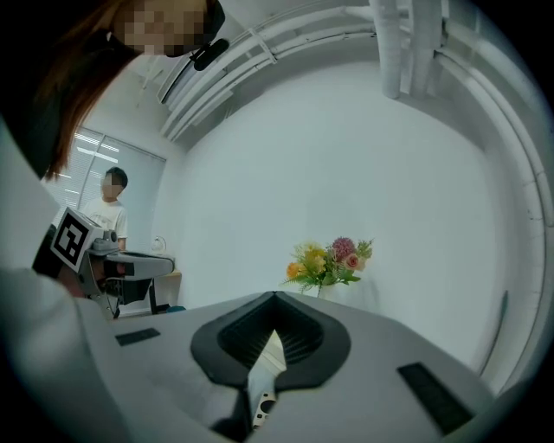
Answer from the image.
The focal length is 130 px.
depth to the spot at (374, 244): 475 millimetres
the spot at (350, 265) distance from viewpoint: 291 millimetres
viewer distance to the spot at (391, 215): 450 millimetres
nearer item, the spot at (297, 138) vs the spot at (395, 189): the spot at (395, 189)
depth reading for the spot at (323, 125): 665 millimetres
